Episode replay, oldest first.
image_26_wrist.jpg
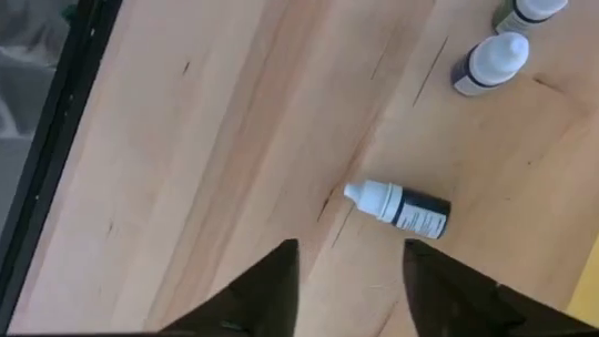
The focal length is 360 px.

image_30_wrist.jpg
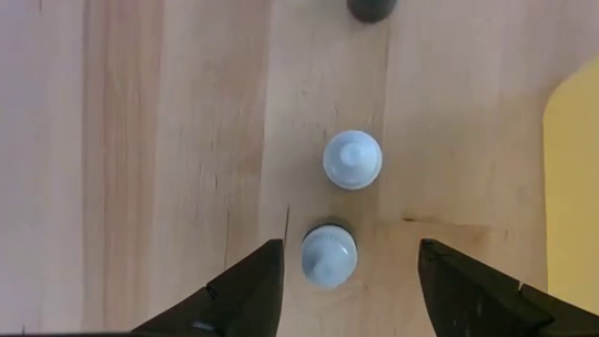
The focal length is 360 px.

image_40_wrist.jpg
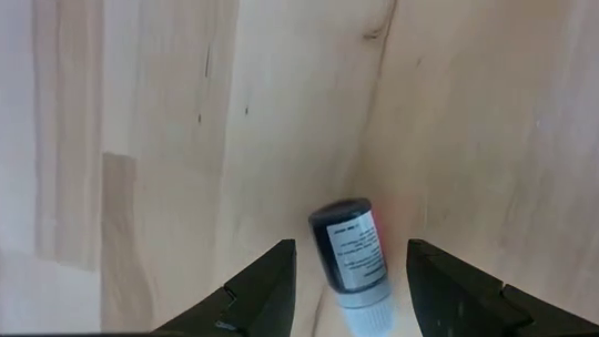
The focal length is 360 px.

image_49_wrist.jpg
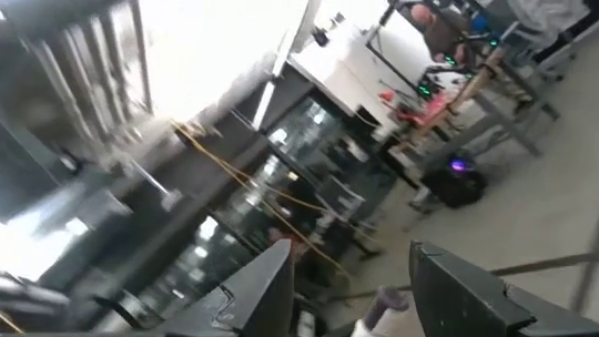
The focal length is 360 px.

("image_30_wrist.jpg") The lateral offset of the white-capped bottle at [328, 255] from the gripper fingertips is 0.9 centimeters left.
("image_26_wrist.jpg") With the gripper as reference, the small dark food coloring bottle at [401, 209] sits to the right.
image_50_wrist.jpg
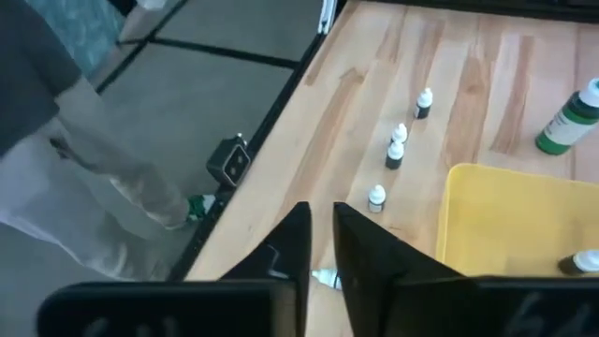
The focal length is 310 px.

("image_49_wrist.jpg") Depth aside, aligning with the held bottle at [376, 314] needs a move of 1.8 centimeters right and 7.4 centimeters down.
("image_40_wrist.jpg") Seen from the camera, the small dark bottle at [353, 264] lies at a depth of 10.1 centimeters.
